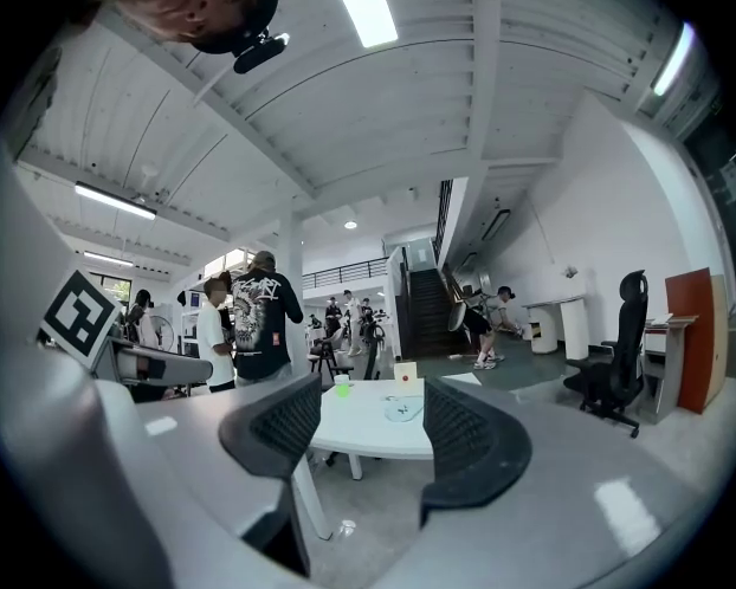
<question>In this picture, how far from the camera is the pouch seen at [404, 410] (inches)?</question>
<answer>22.0 inches</answer>
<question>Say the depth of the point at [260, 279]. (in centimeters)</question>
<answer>97.9 centimeters</answer>
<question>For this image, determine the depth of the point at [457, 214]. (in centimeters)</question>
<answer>265.0 centimeters</answer>
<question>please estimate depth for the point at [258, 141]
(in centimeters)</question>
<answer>115.8 centimeters</answer>
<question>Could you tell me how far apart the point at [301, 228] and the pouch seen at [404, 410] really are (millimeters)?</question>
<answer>2478 millimeters</answer>
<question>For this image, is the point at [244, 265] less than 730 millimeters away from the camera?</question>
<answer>No</answer>
